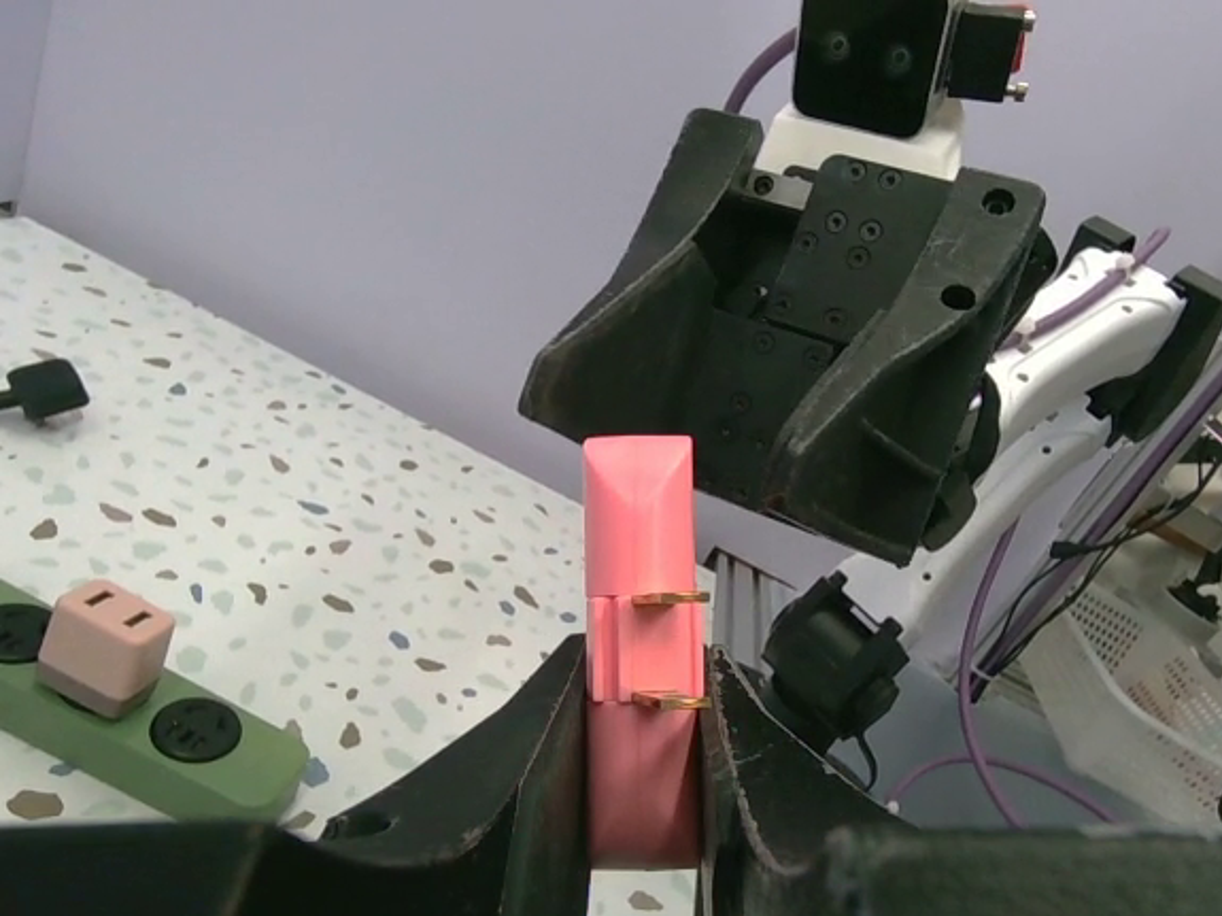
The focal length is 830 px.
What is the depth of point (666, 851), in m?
0.114
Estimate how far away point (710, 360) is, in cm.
22.9
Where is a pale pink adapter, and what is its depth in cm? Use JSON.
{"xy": [105, 649], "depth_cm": 33.6}
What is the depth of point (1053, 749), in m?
0.867
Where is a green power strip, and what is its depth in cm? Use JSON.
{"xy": [192, 734], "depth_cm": 36.6}
